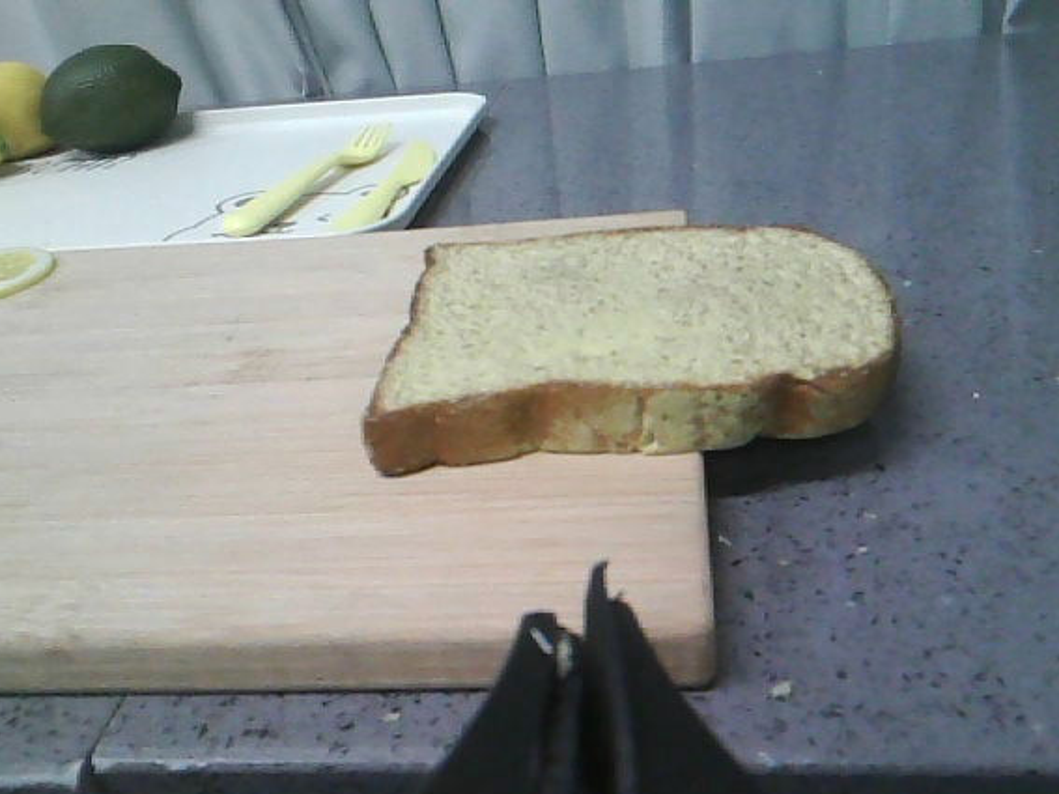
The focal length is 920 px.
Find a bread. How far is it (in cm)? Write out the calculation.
Pixel: (656, 340)
Edges: (387, 361), (897, 322)
Apparent span = √((897 - 387)² + (361 - 322)²) = 511 px
Real span ≈ 13.9 cm
Distance = focal length × real span / apparent span = 920 × 13.9 / 511 = 25.0 cm
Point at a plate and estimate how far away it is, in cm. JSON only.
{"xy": [167, 191], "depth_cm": 53.4}
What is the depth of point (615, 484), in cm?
22.5
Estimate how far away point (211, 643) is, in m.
0.194
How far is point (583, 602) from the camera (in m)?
0.188
